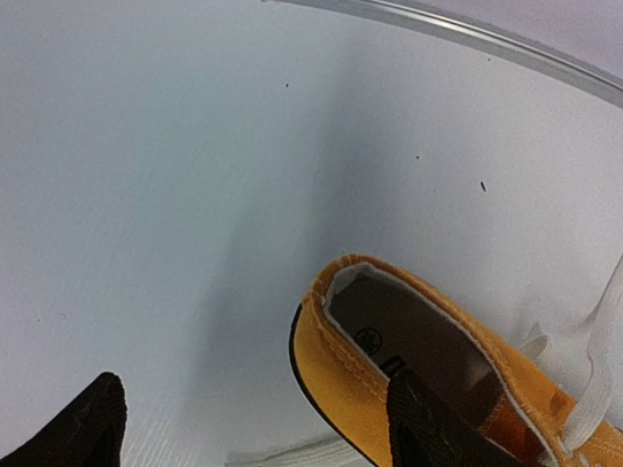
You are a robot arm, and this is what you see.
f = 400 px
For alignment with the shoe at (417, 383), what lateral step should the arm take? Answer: right 3.6 centimetres
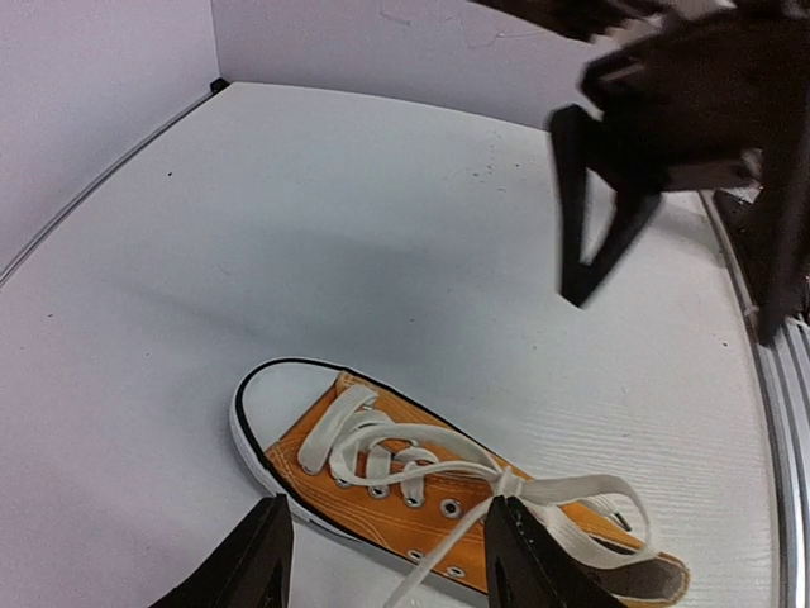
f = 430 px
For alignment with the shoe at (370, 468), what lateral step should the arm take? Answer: left 1.1 centimetres
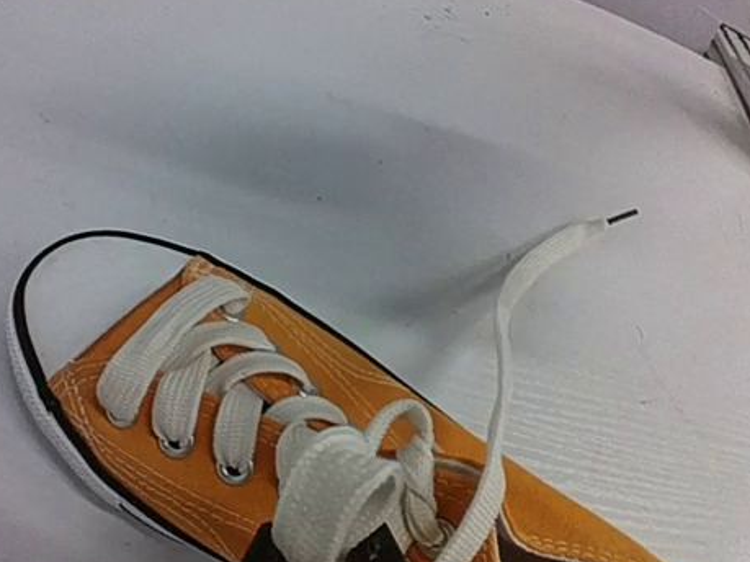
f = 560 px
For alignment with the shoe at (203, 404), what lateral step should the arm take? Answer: left 3.2 centimetres
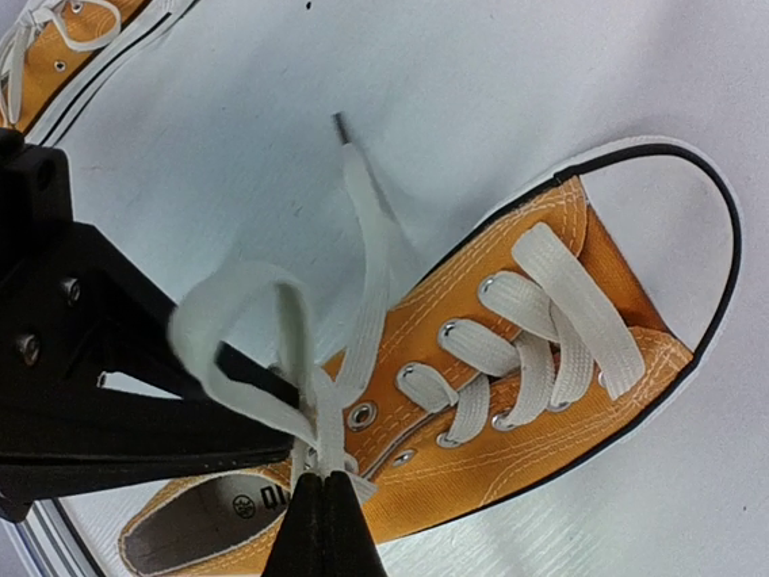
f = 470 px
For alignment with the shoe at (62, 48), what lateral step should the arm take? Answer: left 17.5 centimetres
